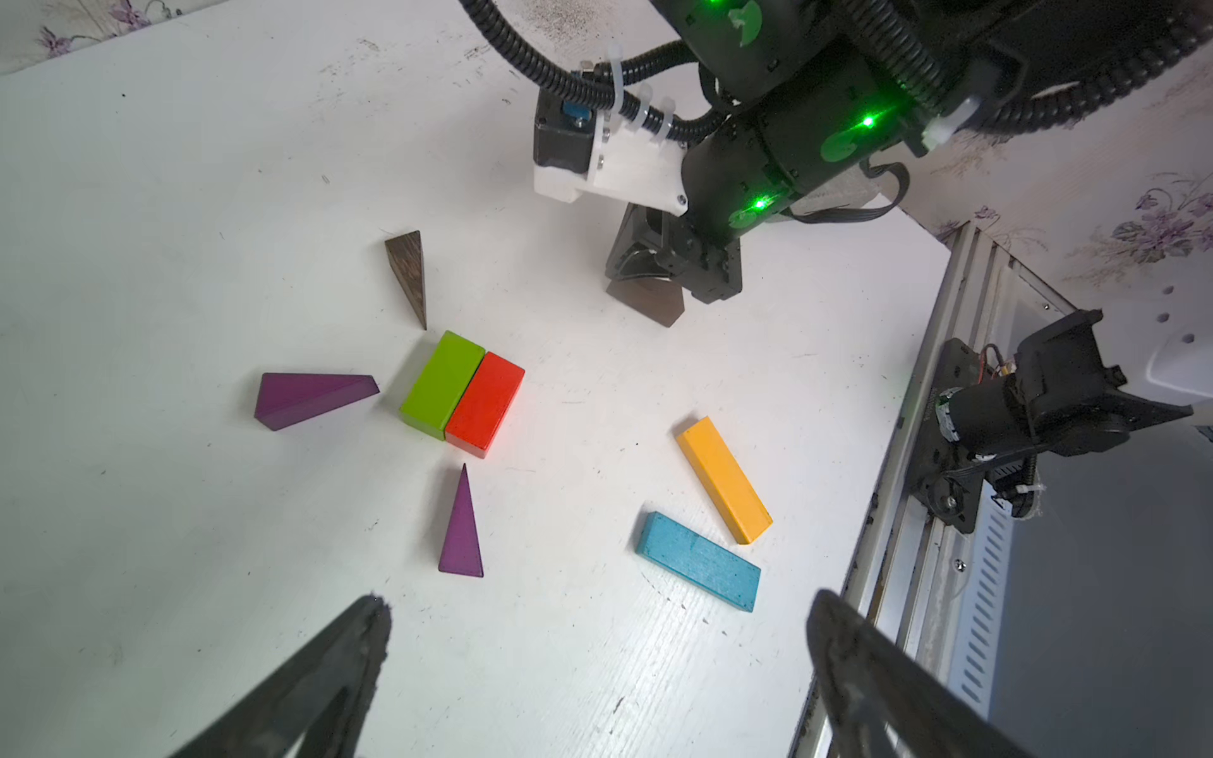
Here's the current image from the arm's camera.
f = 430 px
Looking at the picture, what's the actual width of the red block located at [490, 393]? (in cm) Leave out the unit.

3.0

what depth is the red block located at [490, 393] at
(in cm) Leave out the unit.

28.4

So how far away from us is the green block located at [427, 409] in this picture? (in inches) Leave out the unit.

10.6

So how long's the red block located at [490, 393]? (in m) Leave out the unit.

0.062

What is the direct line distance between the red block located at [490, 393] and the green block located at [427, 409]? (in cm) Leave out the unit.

4.0

